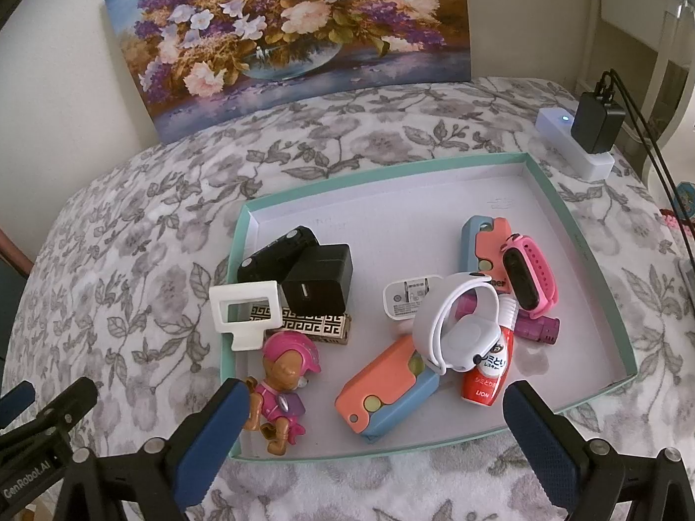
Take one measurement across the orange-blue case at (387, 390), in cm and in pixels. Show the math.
Physical span ≈ 4.2 cm
Edges: (366, 365), (408, 414)
Span in the image = √((408 − 366)² + (414 − 365)²) = 65 px
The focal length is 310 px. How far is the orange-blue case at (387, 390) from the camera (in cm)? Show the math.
Depth = focal length × physical span ÷ span in the image = 310 × 4.2 ÷ 65 = 20.0 cm
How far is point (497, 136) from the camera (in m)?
0.315
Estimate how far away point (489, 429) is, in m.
0.180
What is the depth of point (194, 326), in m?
0.252
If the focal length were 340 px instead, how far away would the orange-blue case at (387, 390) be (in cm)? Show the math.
Depth = focal length × physical span ÷ span in the image = 340 × 4.2 ÷ 65 = 22.0 cm
